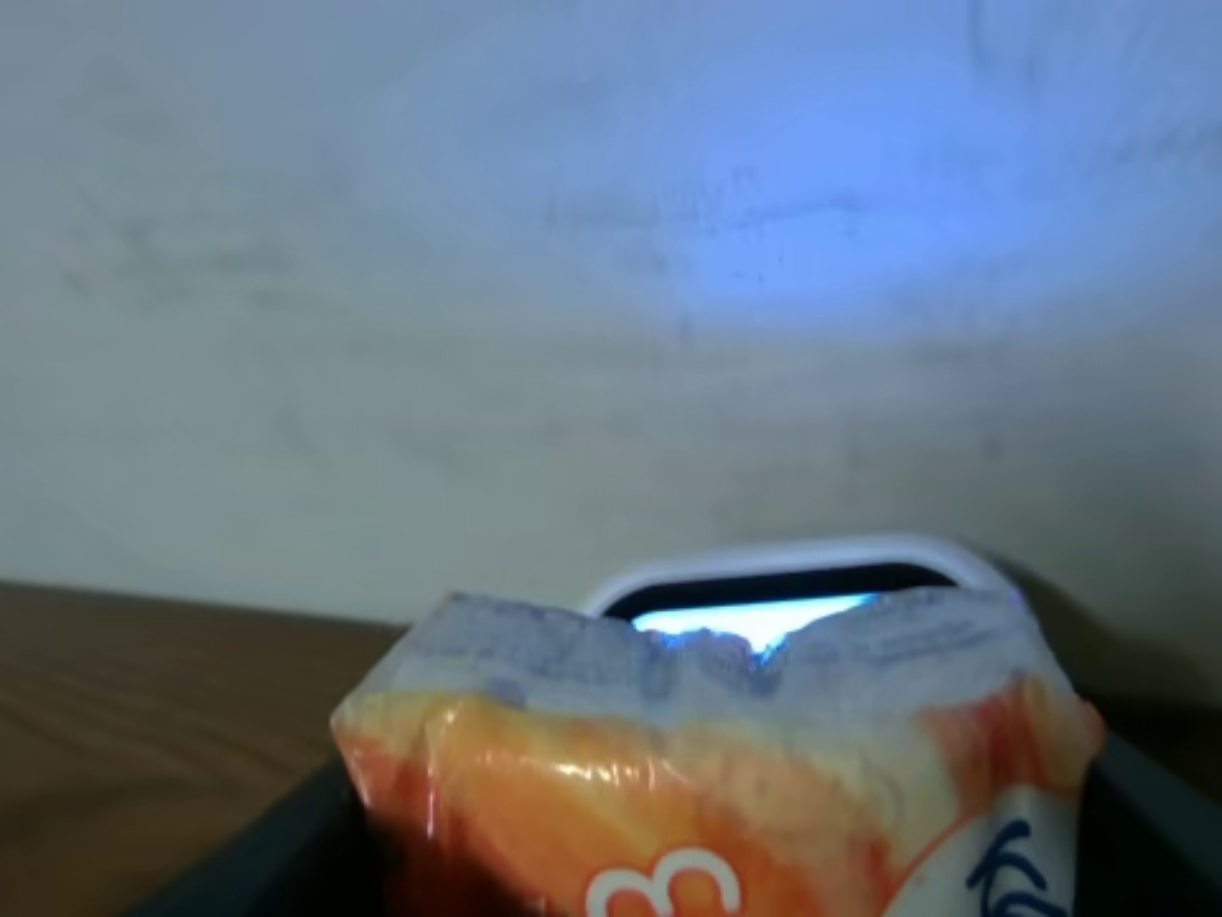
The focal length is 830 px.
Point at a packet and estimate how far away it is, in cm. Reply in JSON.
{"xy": [614, 773], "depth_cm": 6.3}
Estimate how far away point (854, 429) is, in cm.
17.7
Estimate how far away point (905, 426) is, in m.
0.172
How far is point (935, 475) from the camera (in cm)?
17.8
